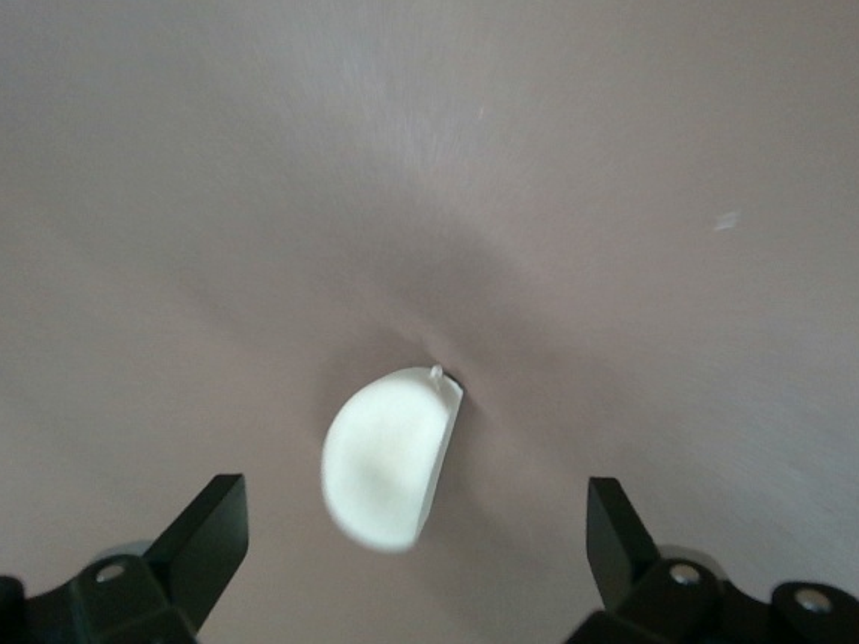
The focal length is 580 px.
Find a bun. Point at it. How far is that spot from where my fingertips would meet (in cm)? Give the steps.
Where the fingertips would meet: at (416, 510), depth ≈ 16.4 cm
Bun: at (390, 456), depth ≈ 20.8 cm
Forward = object depth − fingertip depth = 20.8 − 16.4 = 4.4 cm
Right of the fingertips ≈ -1.2 cm
Down from the fingertips ≈ -0.3 cm
Total distance = √(forward² + right² + down²) = √(4.4² + (-1.2)² + (-0.3)²) = 4.6 cm
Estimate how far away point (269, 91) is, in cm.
24.0
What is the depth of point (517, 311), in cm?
23.2
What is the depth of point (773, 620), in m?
0.10
